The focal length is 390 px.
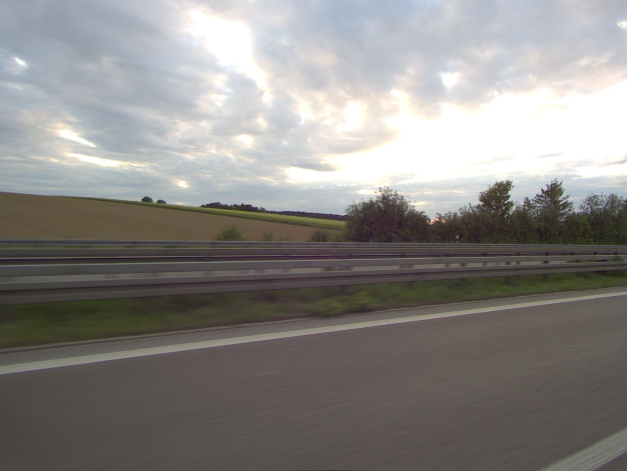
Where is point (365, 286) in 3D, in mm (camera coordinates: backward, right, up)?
(-9127, 1243, -1171)

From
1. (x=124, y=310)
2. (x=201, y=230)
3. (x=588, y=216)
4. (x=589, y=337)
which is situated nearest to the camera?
(x=589, y=337)

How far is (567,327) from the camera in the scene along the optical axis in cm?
628

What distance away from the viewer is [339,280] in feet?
27.2

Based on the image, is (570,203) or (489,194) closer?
(489,194)

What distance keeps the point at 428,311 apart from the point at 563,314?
2.66 m

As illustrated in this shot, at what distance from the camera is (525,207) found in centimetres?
4294

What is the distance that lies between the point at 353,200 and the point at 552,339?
95.3ft

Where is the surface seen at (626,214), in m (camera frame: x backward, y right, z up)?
(-56.41, 47.49, 3.14)

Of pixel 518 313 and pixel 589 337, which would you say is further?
pixel 518 313

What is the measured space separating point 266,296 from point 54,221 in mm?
63809

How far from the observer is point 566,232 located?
1864 inches

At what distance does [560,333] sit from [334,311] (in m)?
3.71

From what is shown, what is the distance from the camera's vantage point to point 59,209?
80.8 meters

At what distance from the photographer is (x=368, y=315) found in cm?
717

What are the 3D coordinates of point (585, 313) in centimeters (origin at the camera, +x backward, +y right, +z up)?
(-739, 540, -149)

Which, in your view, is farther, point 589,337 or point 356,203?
point 356,203

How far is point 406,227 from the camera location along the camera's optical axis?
3479 cm

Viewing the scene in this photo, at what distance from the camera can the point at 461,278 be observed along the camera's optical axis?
10.9m

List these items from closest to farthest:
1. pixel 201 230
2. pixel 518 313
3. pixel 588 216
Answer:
pixel 518 313 < pixel 588 216 < pixel 201 230

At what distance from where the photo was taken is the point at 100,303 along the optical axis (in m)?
6.71

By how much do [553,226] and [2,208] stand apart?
90.4 m

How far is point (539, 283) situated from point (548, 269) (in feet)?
3.67
